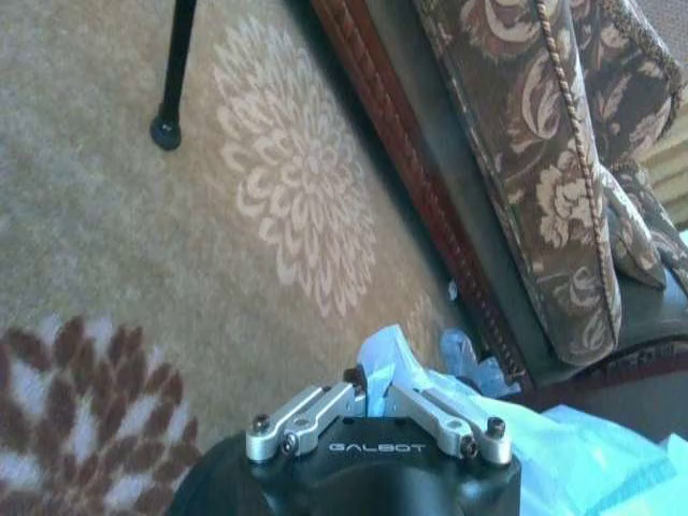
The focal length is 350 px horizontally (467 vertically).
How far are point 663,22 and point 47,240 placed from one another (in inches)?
80.65

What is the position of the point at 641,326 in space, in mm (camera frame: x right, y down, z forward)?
(906, 149, 1079)

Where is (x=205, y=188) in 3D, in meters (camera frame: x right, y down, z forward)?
(-0.185, -0.071, 0.451)

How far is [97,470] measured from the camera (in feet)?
0.927

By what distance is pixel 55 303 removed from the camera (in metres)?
0.288

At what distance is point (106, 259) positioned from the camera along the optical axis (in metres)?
0.331

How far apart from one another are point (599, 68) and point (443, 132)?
88.6 cm

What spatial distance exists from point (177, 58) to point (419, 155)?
58.3 cm

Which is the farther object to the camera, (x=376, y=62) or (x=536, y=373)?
(x=536, y=373)

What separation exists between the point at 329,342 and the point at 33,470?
39.0cm

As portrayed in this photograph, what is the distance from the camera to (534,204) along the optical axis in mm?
762

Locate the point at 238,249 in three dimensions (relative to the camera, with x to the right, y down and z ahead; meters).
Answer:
(-0.149, -0.012, 0.471)

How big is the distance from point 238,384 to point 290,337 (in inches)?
4.39

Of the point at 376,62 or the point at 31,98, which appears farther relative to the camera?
the point at 376,62

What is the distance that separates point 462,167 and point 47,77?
748mm

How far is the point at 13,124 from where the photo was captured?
11.60 inches

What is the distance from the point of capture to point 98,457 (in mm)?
286

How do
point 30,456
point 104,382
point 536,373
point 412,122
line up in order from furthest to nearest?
point 536,373
point 412,122
point 104,382
point 30,456

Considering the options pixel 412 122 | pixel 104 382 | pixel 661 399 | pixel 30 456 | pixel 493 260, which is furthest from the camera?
pixel 493 260

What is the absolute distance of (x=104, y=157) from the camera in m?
0.354

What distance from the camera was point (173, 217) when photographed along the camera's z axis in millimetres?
402

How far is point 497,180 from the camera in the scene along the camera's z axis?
0.735m

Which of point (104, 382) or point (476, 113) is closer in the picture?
point (104, 382)
